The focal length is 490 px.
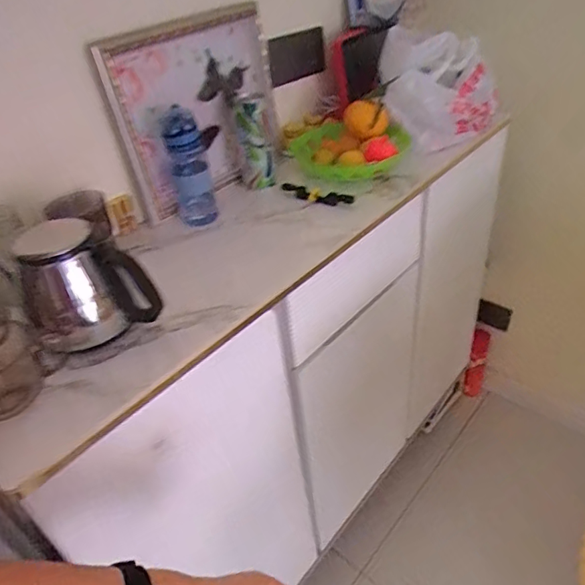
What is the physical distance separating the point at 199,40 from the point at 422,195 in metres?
0.48

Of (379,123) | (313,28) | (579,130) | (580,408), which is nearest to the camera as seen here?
(379,123)

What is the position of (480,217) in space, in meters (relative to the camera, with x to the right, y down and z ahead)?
(0.478, -0.190, 1.248)

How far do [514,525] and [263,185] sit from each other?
121.7 centimetres

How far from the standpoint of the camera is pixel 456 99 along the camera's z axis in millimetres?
958

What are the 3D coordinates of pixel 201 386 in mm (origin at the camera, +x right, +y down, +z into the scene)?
(-118, 122, 638)

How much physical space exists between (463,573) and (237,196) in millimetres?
1137

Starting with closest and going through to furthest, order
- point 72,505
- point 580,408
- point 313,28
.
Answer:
point 72,505 < point 313,28 < point 580,408

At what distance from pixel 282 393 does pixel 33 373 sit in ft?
1.22

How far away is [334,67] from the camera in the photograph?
1.05 meters

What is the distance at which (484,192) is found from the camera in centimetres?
120.0

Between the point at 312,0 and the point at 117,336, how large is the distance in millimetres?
831

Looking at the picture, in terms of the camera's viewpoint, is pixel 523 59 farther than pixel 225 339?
Yes

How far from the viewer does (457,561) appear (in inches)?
51.58

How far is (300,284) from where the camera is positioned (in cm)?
72.3

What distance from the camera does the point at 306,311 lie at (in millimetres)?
766

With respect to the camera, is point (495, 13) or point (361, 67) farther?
point (495, 13)

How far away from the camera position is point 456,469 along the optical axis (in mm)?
1483

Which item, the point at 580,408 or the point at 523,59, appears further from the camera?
the point at 580,408

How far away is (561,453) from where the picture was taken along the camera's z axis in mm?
1611

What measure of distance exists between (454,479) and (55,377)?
1.25 meters

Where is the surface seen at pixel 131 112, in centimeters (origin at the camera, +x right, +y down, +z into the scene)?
(-24.0, -26.8, 73.1)

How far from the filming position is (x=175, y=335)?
628mm
